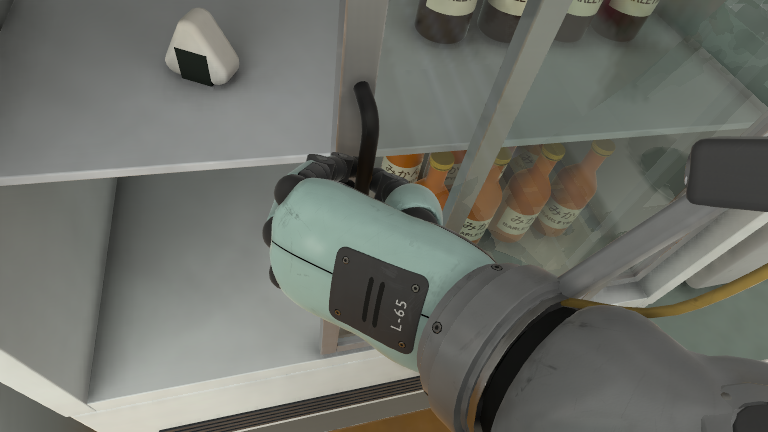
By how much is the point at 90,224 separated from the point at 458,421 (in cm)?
63.0

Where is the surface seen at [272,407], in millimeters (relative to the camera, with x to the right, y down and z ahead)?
(-184, 315, 728)

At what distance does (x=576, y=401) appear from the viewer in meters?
0.11

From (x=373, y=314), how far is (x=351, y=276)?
0.02 m

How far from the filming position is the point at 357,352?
2.018ft

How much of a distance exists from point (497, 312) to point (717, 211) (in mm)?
65

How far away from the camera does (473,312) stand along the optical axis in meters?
0.14

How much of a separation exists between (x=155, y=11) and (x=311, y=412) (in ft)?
2.24

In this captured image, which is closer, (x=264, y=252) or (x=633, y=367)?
(x=633, y=367)

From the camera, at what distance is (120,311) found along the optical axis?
0.60 metres

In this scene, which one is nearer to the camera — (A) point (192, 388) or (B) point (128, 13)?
(B) point (128, 13)

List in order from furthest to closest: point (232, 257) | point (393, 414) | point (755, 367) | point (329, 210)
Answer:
1. point (393, 414)
2. point (232, 257)
3. point (329, 210)
4. point (755, 367)

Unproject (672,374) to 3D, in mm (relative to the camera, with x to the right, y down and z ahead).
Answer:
(68, 37, 104)

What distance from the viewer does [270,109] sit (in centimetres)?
42.3

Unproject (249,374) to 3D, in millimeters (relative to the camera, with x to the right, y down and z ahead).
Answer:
(-177, 208, 581)

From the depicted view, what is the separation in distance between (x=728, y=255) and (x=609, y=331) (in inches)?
70.18

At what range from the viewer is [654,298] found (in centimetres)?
74.9

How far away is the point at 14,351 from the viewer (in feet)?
1.32

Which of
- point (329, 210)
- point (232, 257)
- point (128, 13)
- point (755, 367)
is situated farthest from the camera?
point (232, 257)

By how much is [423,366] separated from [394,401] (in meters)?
1.12

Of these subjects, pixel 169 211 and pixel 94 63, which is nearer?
pixel 94 63

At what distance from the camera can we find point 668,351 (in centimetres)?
10.9

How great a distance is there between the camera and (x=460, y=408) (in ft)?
0.45
